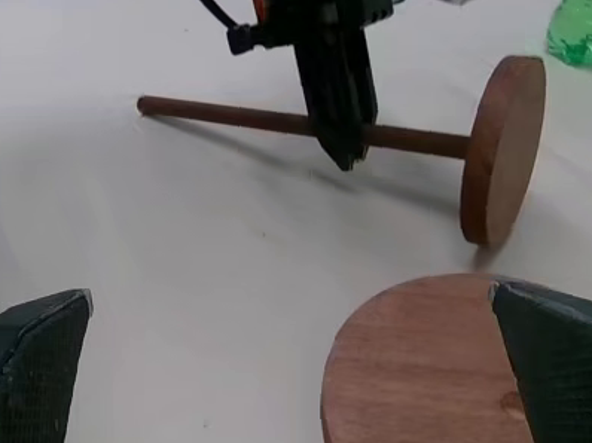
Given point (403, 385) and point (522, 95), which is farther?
point (522, 95)

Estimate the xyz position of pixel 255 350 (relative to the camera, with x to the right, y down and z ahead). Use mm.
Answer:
(-17, 53, 241)

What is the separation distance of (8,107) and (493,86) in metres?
0.320

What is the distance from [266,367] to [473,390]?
7.8cm

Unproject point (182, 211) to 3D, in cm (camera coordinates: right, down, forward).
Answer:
(-6.1, -0.5, 31.3)

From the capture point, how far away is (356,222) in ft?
1.025

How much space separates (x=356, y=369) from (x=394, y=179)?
15.0 cm

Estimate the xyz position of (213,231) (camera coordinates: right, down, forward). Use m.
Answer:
(-0.043, 0.005, 0.301)

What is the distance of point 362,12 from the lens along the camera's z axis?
0.279 m

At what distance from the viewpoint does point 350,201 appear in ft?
1.073

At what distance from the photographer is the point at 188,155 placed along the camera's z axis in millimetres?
359

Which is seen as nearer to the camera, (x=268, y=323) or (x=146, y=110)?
(x=268, y=323)

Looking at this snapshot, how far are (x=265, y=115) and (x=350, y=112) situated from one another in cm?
5.9

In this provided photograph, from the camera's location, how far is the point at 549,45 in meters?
0.512

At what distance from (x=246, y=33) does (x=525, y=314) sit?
0.877 feet

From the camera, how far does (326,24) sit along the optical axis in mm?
279

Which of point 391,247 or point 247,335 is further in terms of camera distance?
point 391,247

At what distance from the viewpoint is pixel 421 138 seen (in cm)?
30.0

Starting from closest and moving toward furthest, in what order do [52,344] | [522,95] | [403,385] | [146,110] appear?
[52,344] < [403,385] < [522,95] < [146,110]

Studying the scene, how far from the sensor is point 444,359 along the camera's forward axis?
0.231 metres

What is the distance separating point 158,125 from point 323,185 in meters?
0.125

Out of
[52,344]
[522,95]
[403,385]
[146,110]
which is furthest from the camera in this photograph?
[146,110]

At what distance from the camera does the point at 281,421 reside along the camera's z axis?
0.216 meters
